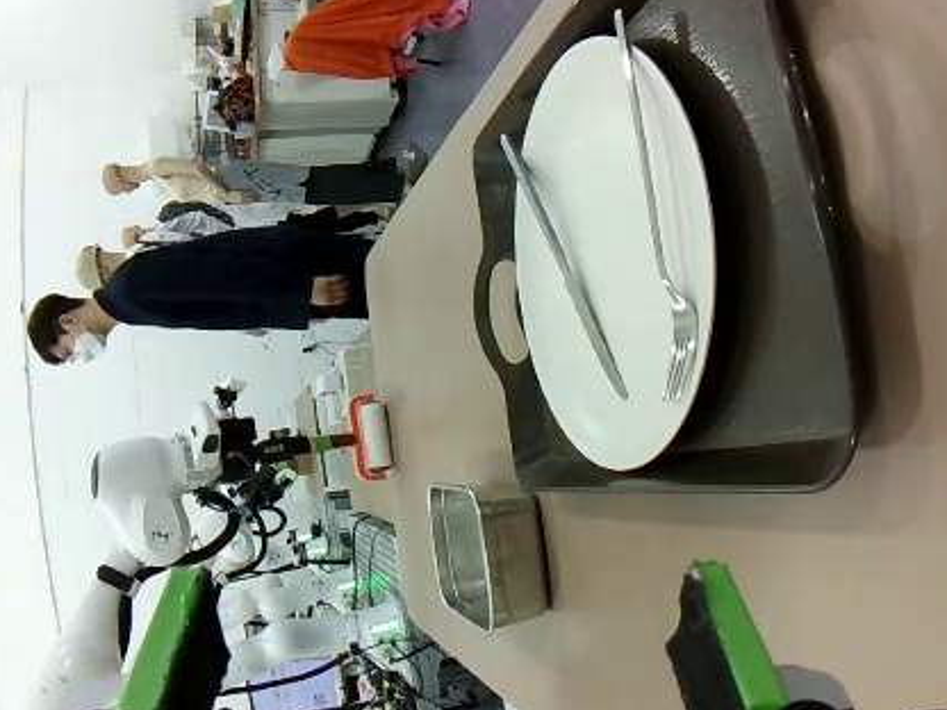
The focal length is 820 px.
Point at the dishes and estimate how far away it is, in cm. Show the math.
Location: (611, 251)
Edges: (614, 39), (614, 467)
Apparent size = 467 - 39 = 428 px
True size ~ 25.4 cm
Depth = focal length * true size / apparent size = 820 * 25.4 / 428 = 48.7 cm
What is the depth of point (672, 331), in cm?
43.3
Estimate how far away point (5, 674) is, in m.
4.005
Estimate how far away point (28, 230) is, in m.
4.098
